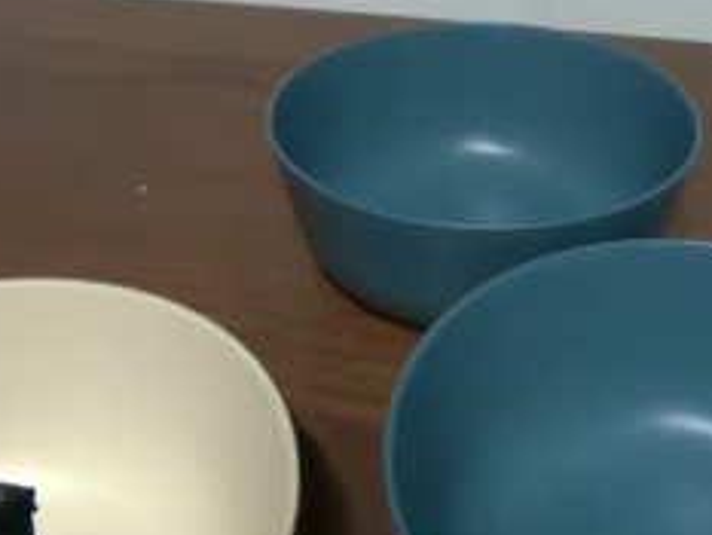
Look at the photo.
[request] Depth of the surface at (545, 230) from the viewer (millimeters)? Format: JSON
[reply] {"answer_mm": 318}
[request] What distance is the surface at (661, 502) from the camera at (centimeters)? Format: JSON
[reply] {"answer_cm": 30.0}
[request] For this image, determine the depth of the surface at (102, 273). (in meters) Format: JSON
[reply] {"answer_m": 0.417}
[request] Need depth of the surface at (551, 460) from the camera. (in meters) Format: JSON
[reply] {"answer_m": 0.309}
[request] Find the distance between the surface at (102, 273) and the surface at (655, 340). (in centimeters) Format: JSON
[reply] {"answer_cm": 22.4}
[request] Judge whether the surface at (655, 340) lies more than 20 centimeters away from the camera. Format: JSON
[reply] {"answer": true}
